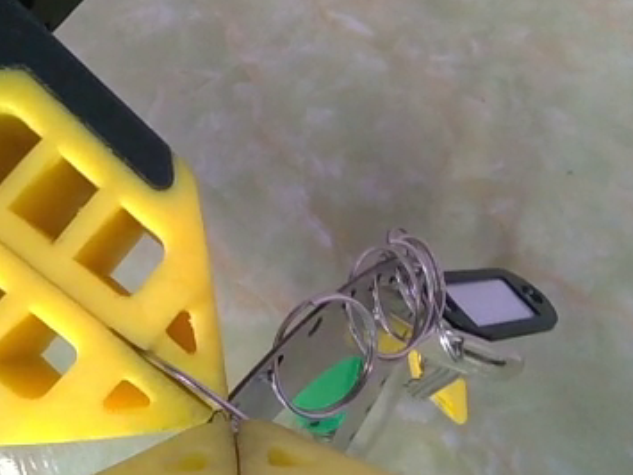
Of the two, the point at 100,236 and the point at 218,131, the farther is the point at 218,131.
The nearer to the camera, of the point at 296,6 and the point at 539,145, is the point at 539,145.
From the point at 100,236 to the point at 325,159 it is 0.230m.
Looking at the point at 592,363 and the point at 325,159, what sits nearer the lens is the point at 592,363.
The scene depth at the point at 596,108 is 0.321m.
